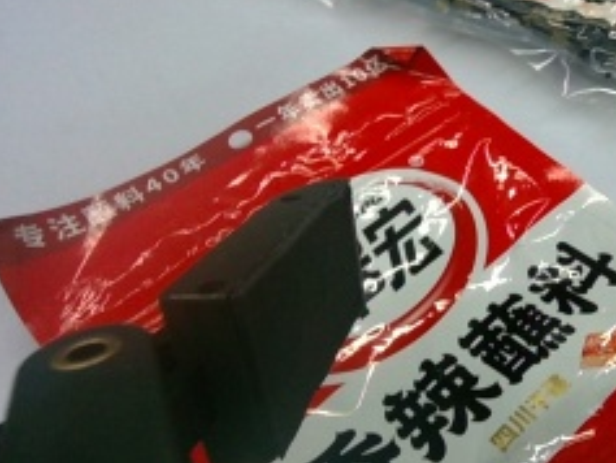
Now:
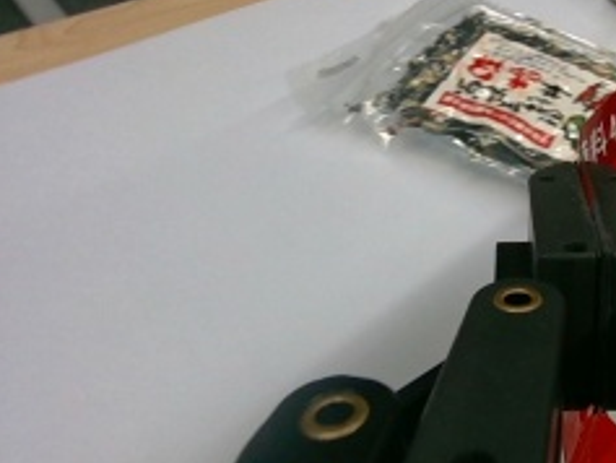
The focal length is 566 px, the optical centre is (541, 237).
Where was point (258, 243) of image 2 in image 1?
[146, 112]
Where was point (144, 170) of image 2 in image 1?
[33, 31]
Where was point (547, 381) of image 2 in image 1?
on the gripper
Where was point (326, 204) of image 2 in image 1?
[244, 69]
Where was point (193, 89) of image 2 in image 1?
out of view
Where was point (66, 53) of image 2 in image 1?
out of view
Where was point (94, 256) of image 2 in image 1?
out of view
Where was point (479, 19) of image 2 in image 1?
out of view
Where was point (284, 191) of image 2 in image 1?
[196, 55]
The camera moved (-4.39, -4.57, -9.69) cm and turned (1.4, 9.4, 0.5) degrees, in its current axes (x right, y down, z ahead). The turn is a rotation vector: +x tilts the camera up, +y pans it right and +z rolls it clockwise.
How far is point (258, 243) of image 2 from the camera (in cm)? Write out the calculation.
Match in image 1: (146, 112)
Lens distortion: small
With the camera's turn undone = (146, 112) rotated by (-1.4, -9.4, -0.5) degrees = (-10, 114)
Parallax in x = -10 - 258 = -268 px
Pixels from centre = -10 - 541 = -551 px
Depth = (focal length × move right - pixels from centre × move ahead) / parallax = (566 × (-4.39) - (-551) × (-9.69)) / (-268) = (-2484.74 - 5339.19) / (-268) = -7823.93 / (-268) = 29.2 cm
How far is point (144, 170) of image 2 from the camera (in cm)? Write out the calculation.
Match in image 1: (33, 31)
Lens distortion: small
With the camera's turn undone = (33, 31) rotated by (-1.4, -9.4, -0.5) degrees = (-161, 15)
Parallax in x = -161 - 144 = -305 px
Pixels from centre = -161 - 541 = -702 px
Depth = (focal length × move right - pixels from centre × move ahead) / parallax = (566 × (-4.39) - (-702) × (-9.69)) / (-305) = (-2484.74 - 6802.38) / (-305) = -9287.12 / (-305) = 30.4 cm
